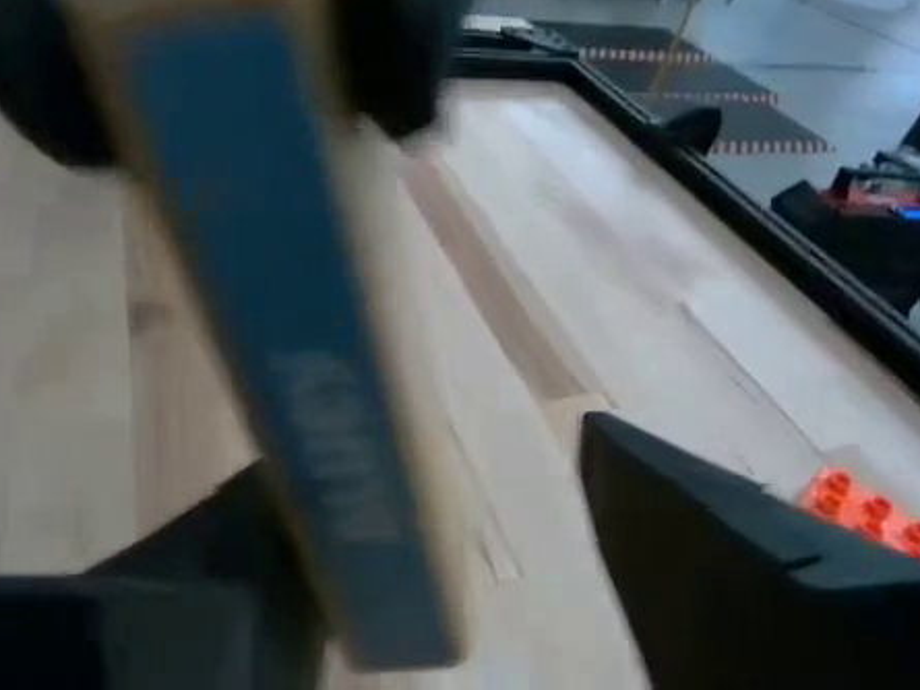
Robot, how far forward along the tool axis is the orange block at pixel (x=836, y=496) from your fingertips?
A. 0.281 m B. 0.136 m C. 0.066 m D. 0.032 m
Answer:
B. 0.136 m
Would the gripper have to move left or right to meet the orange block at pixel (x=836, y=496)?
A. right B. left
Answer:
A. right
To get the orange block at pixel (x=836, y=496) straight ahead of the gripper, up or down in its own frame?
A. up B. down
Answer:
B. down
